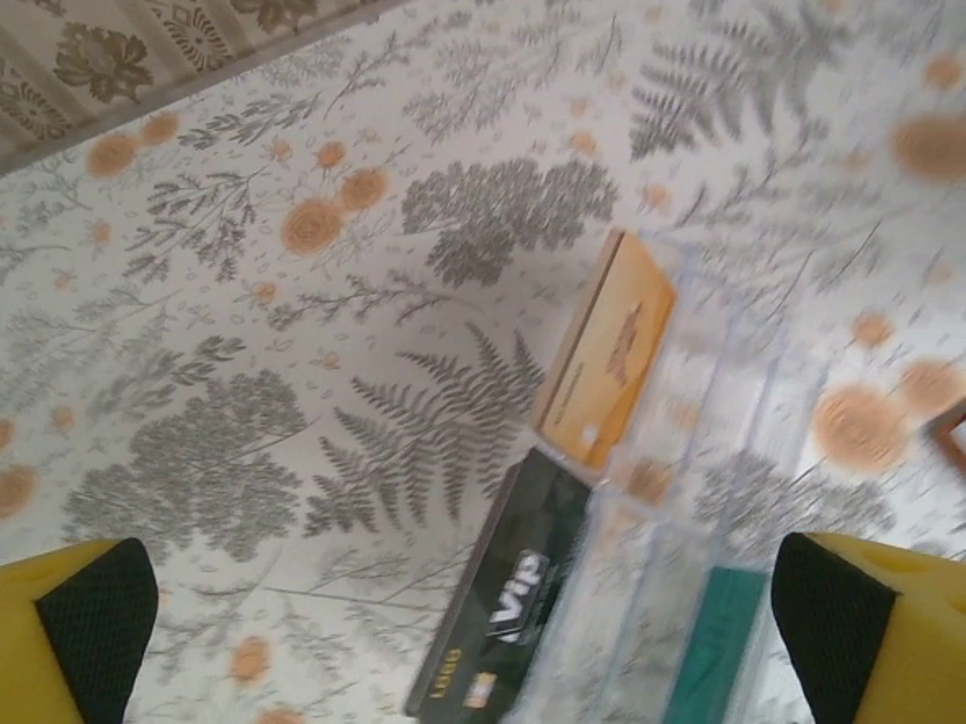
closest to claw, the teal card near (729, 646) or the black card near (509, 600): The black card.
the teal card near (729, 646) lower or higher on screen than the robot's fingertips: Lower.
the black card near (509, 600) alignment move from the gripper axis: 1.8 cm right, then 10.2 cm down.
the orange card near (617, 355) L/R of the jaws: Right.
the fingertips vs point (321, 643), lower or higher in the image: Higher.
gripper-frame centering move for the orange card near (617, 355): 6.2 cm right, then 4.2 cm down.
